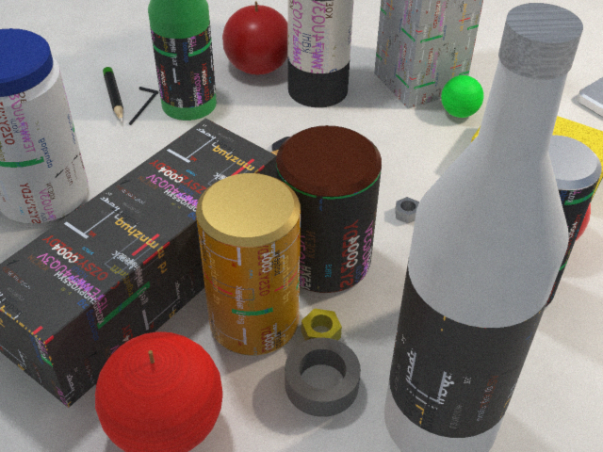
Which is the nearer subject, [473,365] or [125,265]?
[473,365]

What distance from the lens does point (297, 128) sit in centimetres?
74.1

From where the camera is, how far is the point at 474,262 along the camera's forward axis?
0.367 m

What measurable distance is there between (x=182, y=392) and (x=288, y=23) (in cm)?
38.9

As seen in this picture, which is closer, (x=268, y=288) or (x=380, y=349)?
(x=268, y=288)

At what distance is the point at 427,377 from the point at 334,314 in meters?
0.139

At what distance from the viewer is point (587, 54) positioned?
0.833m

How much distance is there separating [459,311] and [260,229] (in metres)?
0.142

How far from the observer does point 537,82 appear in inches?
12.43

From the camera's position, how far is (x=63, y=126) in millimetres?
604

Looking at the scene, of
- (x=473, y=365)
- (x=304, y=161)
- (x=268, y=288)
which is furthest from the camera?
(x=304, y=161)

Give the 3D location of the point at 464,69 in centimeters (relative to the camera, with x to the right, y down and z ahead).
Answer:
(15.9, -15.2, 76.1)

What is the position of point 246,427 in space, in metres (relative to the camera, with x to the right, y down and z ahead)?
(-0.037, 0.134, 0.521)

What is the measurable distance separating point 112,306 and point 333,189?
0.540 feet

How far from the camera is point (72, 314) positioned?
0.491 meters

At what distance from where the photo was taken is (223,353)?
0.562 meters

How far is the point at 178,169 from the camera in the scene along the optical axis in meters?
0.586

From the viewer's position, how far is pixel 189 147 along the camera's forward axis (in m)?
0.604

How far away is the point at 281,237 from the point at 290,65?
31.3cm

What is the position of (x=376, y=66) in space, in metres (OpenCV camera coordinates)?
(0.076, -0.162, 0.794)

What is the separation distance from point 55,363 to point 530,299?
0.293m

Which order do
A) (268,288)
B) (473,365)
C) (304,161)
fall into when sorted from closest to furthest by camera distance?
(473,365)
(268,288)
(304,161)
